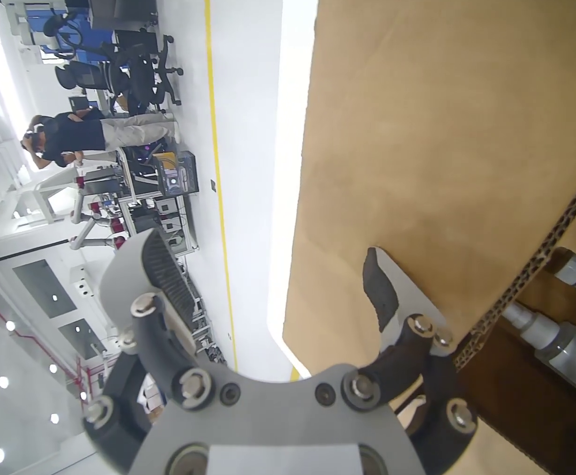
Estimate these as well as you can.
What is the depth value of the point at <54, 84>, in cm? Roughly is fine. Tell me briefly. The point at <54, 84> has a depth from the camera of 316 cm.
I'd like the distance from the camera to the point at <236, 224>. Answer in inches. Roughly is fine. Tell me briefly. From where the picture was taken, the point at <236, 224> is about 84 in away.
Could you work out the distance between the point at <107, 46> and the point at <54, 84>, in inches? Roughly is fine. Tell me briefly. The straight-line distance between the point at <107, 46> and the point at <54, 84> is 109 in.
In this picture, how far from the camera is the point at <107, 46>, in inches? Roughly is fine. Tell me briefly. The range from the camera to the point at <107, 46> is 69 in.
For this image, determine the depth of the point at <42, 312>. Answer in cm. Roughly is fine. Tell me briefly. The distance from the camera to the point at <42, 312> is 476 cm.
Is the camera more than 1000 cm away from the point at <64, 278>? No
